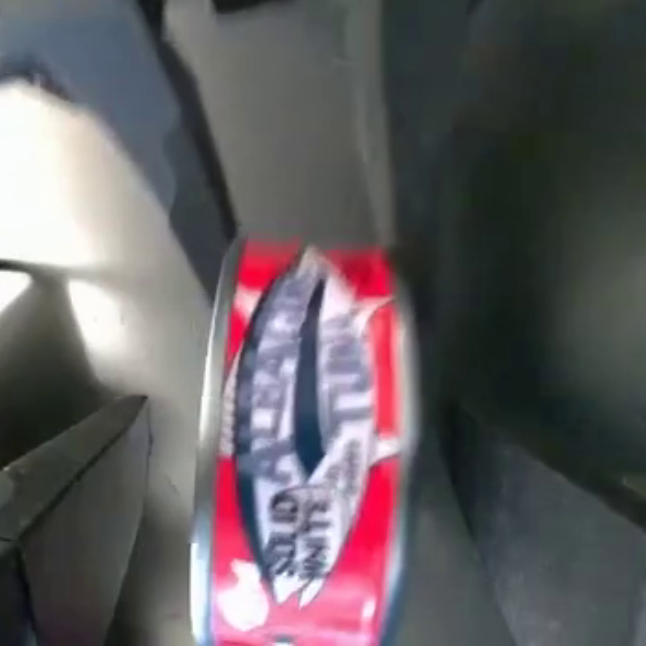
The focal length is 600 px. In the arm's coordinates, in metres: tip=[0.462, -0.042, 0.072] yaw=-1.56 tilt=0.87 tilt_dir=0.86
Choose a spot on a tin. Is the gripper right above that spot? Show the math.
Tin: pixel (309, 397)
Where the gripper would land: (305, 425)
Offset right in the picture ≈ 0.012 m
Offset up in the picture ≈ 0.004 m
Picture right, in the arm's axes = (cos(yaw), sin(yaw)) = (cos(-1.56), sin(-1.56)) = (0.011, -1.000)
Picture up, in the arm's axes = (-sin(yaw), cos(yaw)) = (1.000, 0.011)
Move = offset right * picture right + offset up * picture up = 0.012 * (0.011, -1.000) + 0.004 * (1.000, 0.011) = (0.004, -0.012) m
Goal = tip + move = (0.462, -0.042) + (0.004, -0.012) = (0.466, -0.054) m
Length of the move = sqrt(0.004^2 + (-0.012)^2) = 0.013 m
Lined up (within 0.02 m)? 0.013 < 0.02, so yes
